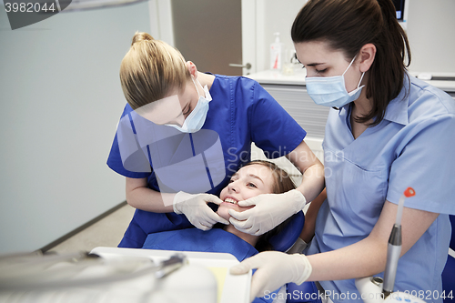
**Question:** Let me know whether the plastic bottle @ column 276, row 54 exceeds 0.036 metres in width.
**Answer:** yes

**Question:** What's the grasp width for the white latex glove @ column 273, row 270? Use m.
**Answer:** about 0.083 metres

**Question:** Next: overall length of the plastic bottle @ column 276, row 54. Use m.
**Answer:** about 0.210 metres

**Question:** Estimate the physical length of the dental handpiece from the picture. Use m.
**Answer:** about 0.220 metres

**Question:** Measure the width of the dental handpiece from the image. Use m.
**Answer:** about 0.026 metres

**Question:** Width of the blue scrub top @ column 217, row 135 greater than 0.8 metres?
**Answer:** no

